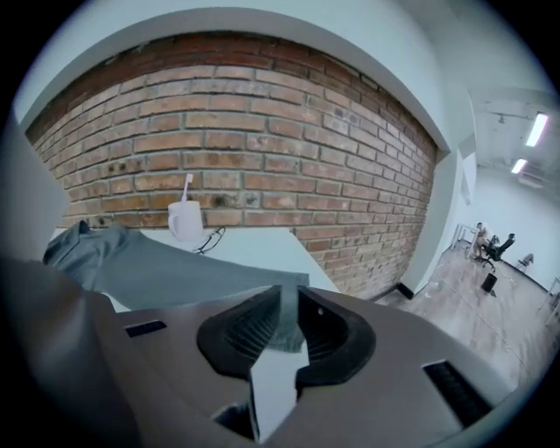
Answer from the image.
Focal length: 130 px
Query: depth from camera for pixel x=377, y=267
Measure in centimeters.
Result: 78.2 centimeters
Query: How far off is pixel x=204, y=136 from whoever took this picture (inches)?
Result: 11.8 inches
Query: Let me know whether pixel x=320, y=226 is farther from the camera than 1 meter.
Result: No
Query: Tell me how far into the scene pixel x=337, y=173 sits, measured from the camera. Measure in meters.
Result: 0.461 meters
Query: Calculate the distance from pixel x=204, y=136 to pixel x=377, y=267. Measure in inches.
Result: 44.3 inches
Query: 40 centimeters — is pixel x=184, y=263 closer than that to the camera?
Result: Yes
